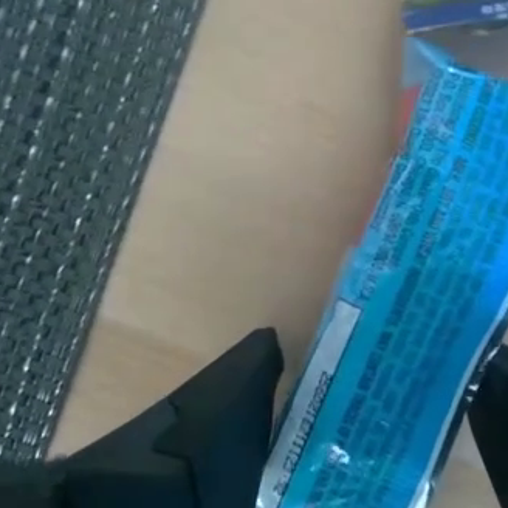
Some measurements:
(1) Is the gripper to the left of the bright blue granola bar at x=454, y=295 in the image? Answer yes or no.
Solution: yes
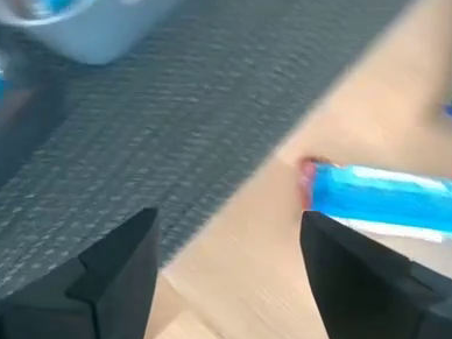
(2) Is the gripper to the left of the blue bar in the image? Answer yes or no.
Solution: yes
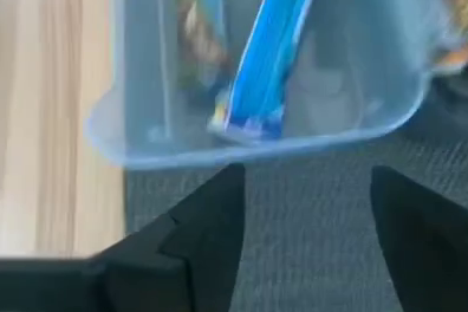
(3) Is the gripper to the left of the blue bar at x=274, y=34 in the image? Answer yes or no.
Solution: no
